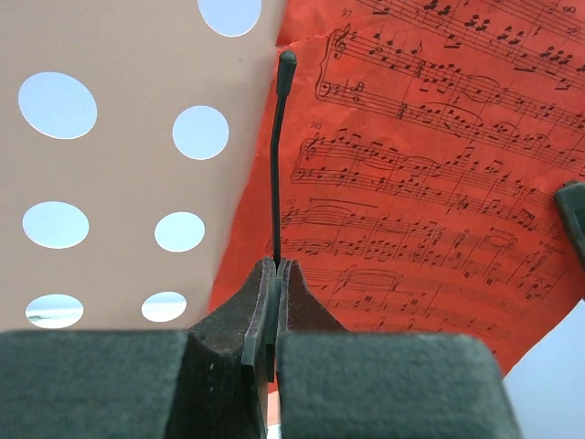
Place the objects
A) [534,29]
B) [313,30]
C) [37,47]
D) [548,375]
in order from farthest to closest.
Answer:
1. [548,375]
2. [534,29]
3. [313,30]
4. [37,47]

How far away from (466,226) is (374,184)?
66mm

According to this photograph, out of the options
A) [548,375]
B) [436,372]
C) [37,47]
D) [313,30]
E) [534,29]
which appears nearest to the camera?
[436,372]

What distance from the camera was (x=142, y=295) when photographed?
15.9 centimetres

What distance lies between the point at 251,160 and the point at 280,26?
49 millimetres

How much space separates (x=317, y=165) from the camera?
0.153 meters

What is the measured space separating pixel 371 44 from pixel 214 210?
0.289ft

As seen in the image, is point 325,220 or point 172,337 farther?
point 325,220

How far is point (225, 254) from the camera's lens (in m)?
0.163

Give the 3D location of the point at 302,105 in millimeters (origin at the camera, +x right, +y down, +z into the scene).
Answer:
(2, -45, 136)

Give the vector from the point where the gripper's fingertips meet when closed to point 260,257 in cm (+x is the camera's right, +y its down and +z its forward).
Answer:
(-0.9, -0.3, 1.8)

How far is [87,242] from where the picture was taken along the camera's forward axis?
13.6cm

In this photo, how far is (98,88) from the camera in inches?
4.37

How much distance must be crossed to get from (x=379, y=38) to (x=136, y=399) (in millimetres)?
137

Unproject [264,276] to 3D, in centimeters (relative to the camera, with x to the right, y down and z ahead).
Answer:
(-1.0, 1.7, 11.9)

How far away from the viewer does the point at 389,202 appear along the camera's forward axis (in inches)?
6.87

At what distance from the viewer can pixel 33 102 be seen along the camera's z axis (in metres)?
0.107

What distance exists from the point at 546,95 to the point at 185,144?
0.514 ft

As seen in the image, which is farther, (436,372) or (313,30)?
(313,30)

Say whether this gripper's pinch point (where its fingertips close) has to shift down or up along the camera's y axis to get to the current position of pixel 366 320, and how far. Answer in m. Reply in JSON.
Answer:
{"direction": "down", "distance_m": 0.039}

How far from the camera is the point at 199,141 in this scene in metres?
0.131

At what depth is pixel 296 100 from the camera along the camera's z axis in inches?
5.26

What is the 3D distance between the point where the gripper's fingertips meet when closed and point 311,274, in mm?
39

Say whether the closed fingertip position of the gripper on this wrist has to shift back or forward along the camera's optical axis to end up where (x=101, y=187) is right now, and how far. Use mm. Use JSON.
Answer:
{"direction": "back", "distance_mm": 22}

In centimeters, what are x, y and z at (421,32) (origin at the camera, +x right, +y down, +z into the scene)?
(4.8, -7.3, 13.5)

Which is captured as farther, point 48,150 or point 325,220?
point 325,220

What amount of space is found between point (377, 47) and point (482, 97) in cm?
5.4
